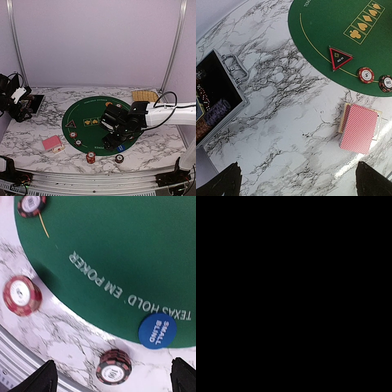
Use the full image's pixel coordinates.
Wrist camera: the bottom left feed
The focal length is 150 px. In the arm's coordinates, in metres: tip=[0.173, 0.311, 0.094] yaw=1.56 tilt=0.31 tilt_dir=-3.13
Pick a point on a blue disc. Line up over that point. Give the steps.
Blue disc: at (157, 330)
Where the gripper would land: (114, 328)
Error right in the image ≈ 0.052 m
Error up in the image ≈ -0.003 m
Image right, in the arm's axes = (cos(yaw), sin(yaw)) = (cos(1.56), sin(1.56)) = (0.011, 1.000)
Image up, in the arm's axes = (-sin(yaw), cos(yaw)) = (-1.000, 0.011)
Move = error right × image right + error up × image up = 0.052 × (0.011, 1.000) + (-0.003) × (-1.000, 0.011) = (0.004, 0.052) m
Target = tip + move = (0.173, 0.311) + (0.004, 0.052) = (0.177, 0.363) m
Length of the move = √(0.004² + 0.052²) = 0.052 m
Lined up before the move (within 0.02 m)? 0.052 ≥ 0.02, so no
